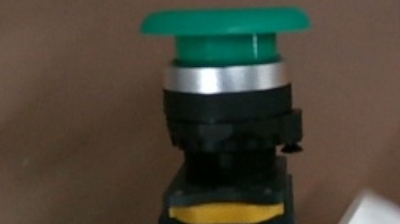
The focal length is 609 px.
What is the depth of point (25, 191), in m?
0.36
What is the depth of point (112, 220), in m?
0.37
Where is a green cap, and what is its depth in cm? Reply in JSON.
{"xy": [225, 25], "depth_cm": 12.7}
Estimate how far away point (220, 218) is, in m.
0.12
